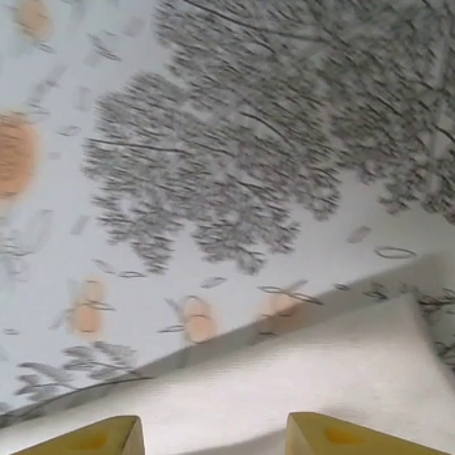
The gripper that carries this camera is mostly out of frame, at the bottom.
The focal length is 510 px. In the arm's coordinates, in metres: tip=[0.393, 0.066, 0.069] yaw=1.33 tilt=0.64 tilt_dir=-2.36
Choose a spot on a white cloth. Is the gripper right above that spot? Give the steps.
White cloth: at (366, 368)
Where the gripper would land: (315, 355)
Error right in the picture: about 0.013 m
Error up in the picture: about -0.002 m
Picture right, in the arm's axes = (cos(yaw), sin(yaw)) = (cos(1.33), sin(1.33)) = (0.238, 0.971)
Picture up, in the arm's axes = (-sin(yaw), cos(yaw)) = (-0.971, 0.238)
Move = error right * picture right + error up * picture up = 0.013 * (0.238, 0.971) + (-0.002) * (-0.971, 0.238) = (0.005, 0.012) m
Goal = tip + move = (0.393, 0.066) + (0.005, 0.012) = (0.398, 0.078) m
Length of the move = sqrt(0.005^2 + 0.012^2) = 0.013 m
Lined up (within 0.02 m)? 0.013 < 0.02, so yes
